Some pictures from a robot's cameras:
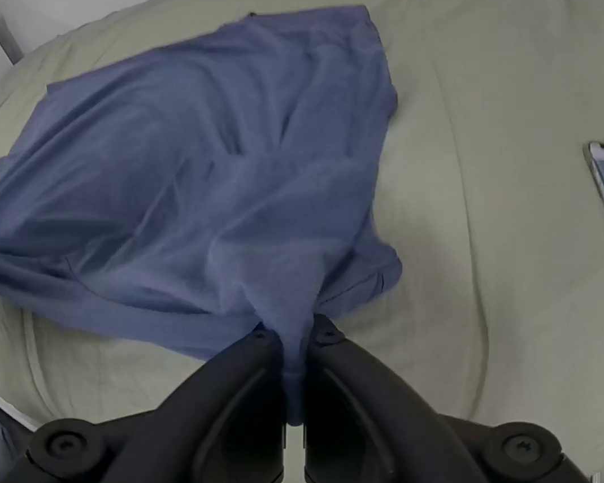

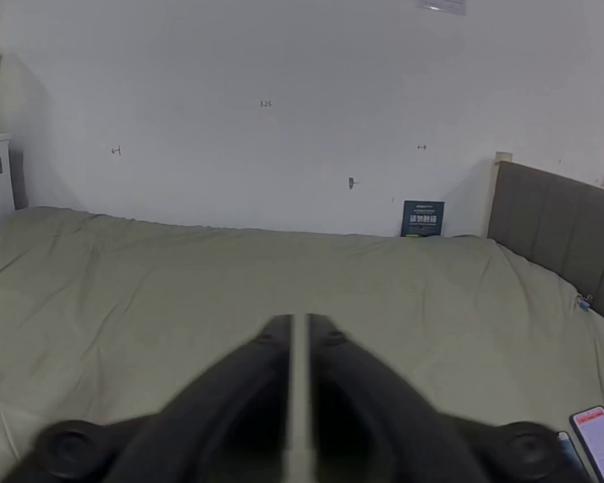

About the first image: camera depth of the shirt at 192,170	0.253 meters
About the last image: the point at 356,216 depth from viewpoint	1.252 meters
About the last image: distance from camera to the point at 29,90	1.061 meters
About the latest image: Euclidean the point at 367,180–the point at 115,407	1.082 meters
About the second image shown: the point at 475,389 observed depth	0.469 meters
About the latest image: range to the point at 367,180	1.203 meters
